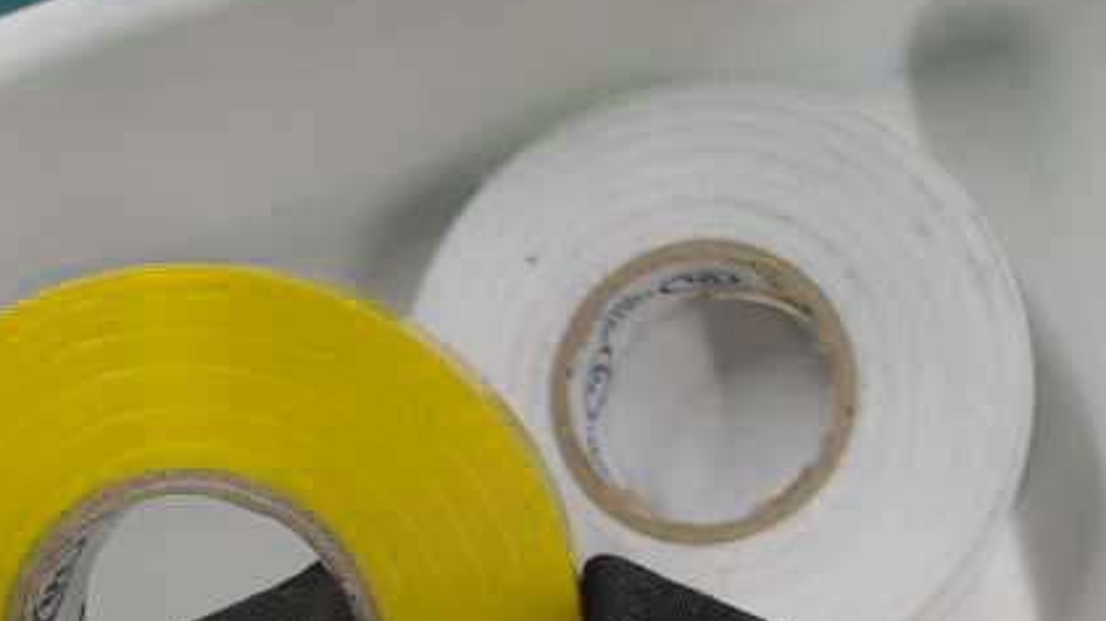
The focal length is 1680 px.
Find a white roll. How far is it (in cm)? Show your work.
Pixel: (783, 203)
Edge pixels: (455, 225), (1023, 457)
Apparent size = sqrt((1023 - 455)^2 + (457 - 225)^2) = 614 px
Actual size: about 7.0 cm
Distance from the camera = focal length * actual size / apparent size = 1680 * 7.0 / 614 = 19.2 cm
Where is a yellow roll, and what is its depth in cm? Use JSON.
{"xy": [114, 382], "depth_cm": 14.1}
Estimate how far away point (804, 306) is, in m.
0.189
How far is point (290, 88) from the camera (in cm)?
20.9
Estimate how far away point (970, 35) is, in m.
0.205
